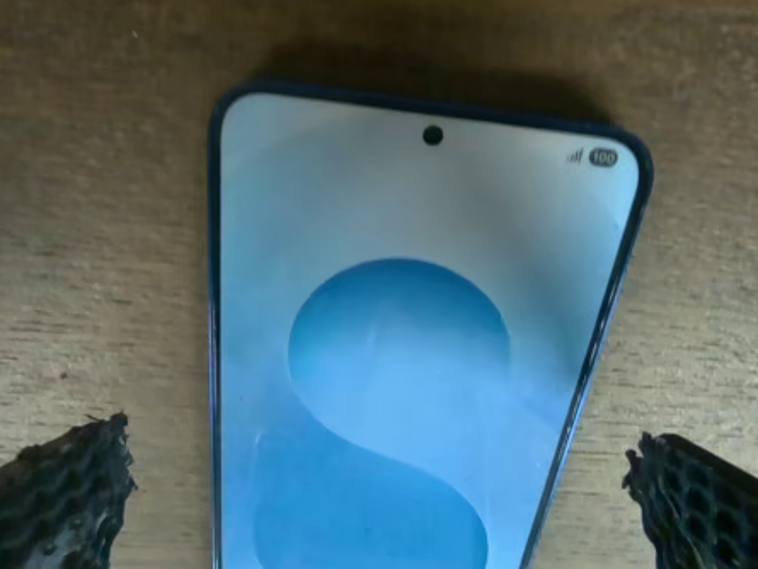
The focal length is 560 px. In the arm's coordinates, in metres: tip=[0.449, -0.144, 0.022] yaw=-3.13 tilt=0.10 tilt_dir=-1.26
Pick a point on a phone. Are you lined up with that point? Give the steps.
Phone: at (409, 348)
Where the gripper would land: (390, 401)
Error right in the picture ≈ 0.004 m
Error up in the picture ≈ 0.012 m
Picture right, in the arm's axes = (cos(yaw), sin(yaw)) = (cos(-3.13), sin(-3.13)) = (-1.000, -0.012)
Picture up, in the arm's axes = (-sin(yaw), cos(yaw)) = (0.012, -1.000)
Move = error right × picture right + error up × picture up = 0.004 × (-1.000, -0.012) + 0.012 × (0.012, -1.000) = (-0.004, -0.012) m
Goal = tip + move = (0.449, -0.144) + (-0.004, -0.012) = (0.445, -0.156) m
Distance to move = √((-0.004)² + (-0.012)²) = 0.013 m
Lined up (within 0.02 m)? 0.013 < 0.02, so yes
